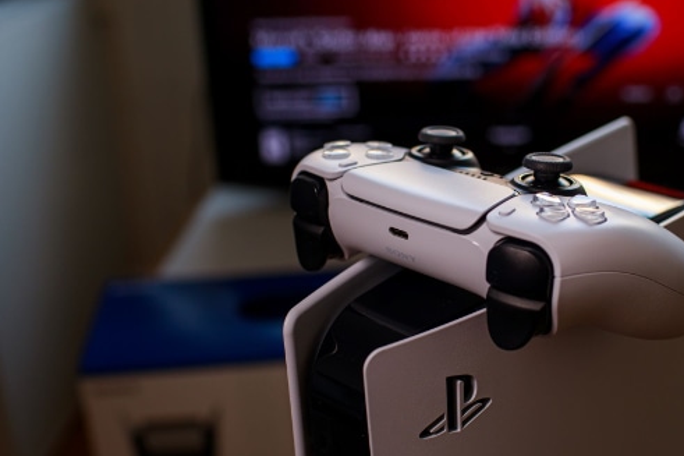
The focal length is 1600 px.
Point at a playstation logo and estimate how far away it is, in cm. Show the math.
Location: (457, 407)
Edge pixels: (425, 438), (475, 382)
Span in the image = sqrt((475 - 425)^2 + (438 - 382)^2) = 75 px
Actual span ≈ 2.7 cm
Distance from the camera = focal length * actual span / span in the image = 1600 * 2.7 / 75 = 57.6 cm
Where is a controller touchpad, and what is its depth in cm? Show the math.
Location: (426, 193)
Edge pixels: (342, 181), (514, 194)
Span in the image = sqrt((514 - 342)^2 + (194 - 181)^2) = 172 px
Actual span ≈ 6.5 cm
Distance from the camera = focal length * actual span / span in the image = 1600 * 6.5 / 172 = 60.5 cm
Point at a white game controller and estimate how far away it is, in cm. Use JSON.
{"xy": [500, 239], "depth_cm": 56.8}
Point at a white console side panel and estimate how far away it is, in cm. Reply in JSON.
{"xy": [583, 396], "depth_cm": 63.1}
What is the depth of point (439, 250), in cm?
58.7
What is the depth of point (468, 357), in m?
0.583
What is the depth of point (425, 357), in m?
0.575
